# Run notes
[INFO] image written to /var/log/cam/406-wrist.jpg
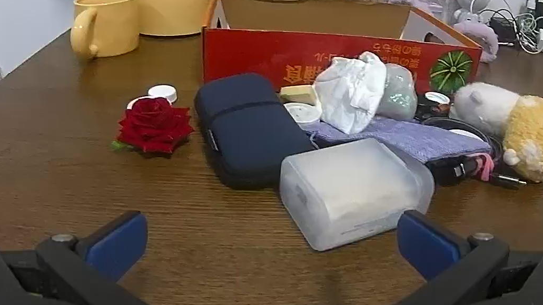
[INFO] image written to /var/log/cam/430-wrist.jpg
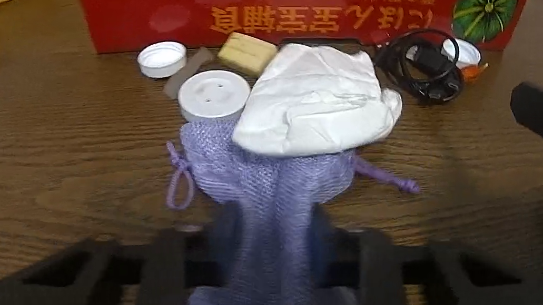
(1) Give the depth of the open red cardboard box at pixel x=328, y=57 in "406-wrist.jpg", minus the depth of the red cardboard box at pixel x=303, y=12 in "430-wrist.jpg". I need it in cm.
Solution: 15.8
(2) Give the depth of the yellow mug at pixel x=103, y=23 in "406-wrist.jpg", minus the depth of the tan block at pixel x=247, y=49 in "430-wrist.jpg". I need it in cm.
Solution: 23.4
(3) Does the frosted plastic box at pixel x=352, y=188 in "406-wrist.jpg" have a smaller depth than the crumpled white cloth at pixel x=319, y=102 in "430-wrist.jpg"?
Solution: No.
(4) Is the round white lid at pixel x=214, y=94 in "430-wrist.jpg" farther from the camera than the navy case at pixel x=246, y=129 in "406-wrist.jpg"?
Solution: No.
